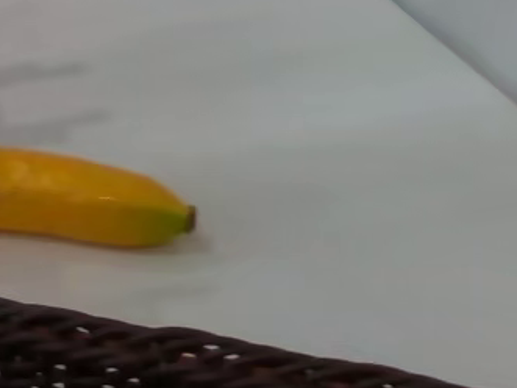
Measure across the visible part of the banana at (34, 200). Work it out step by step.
Actual span ≈ 4.1 cm
Edges: (34, 235), (35, 151)
Span in the image = √((35 - 34)² + (235 - 151)²) = 84 px
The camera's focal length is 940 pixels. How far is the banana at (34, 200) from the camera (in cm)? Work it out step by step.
Depth = focal length × actual span / span in the image = 940 × 4.1 / 84 = 45.9 cm
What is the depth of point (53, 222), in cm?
45.7
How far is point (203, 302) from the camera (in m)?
0.430
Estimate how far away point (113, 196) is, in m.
0.450
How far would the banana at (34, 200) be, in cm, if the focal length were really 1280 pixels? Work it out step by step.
Depth = focal length × actual span / span in the image = 1280 × 4.1 / 84 = 62.5 cm
